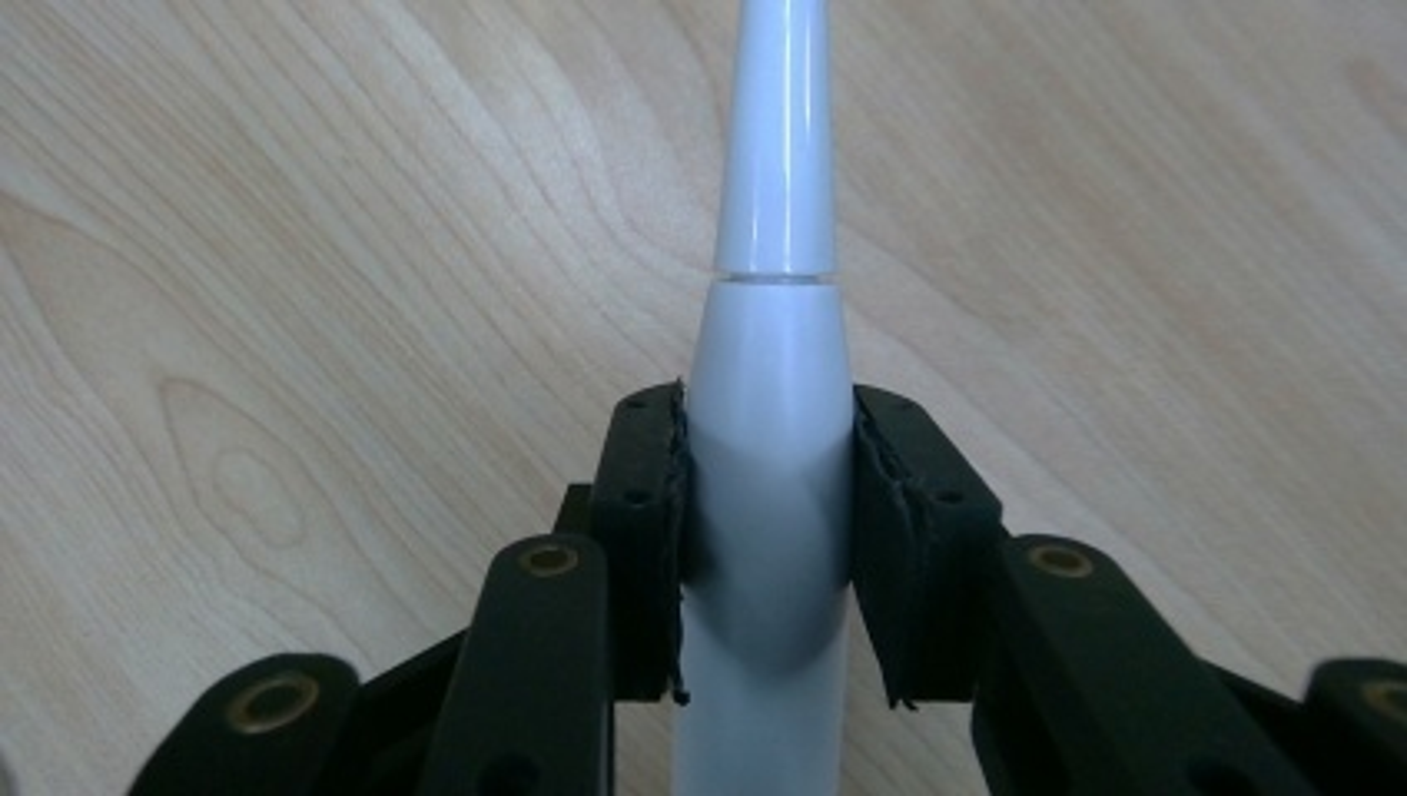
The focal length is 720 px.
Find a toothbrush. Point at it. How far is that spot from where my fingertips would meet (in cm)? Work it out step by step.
Where the fingertips would meet: pixel (759, 439), depth ≈ 11.2 cm
Toothbrush: pixel (768, 379), depth ≈ 8.1 cm
Forward = object depth - fingertip depth = 8.1 - 11.2 = -3.1 cm
Right of the fingertips ≈ -0.1 cm
Down from the fingertips ≈ -0.9 cm
Straight-line distance = √(forward² + right² + down²) = √((-3.1)² + (-0.1)² + (-0.9)²) = 3.2 cm
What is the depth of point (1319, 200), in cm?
14.4
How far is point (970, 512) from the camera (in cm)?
7.2
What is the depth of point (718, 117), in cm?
15.0
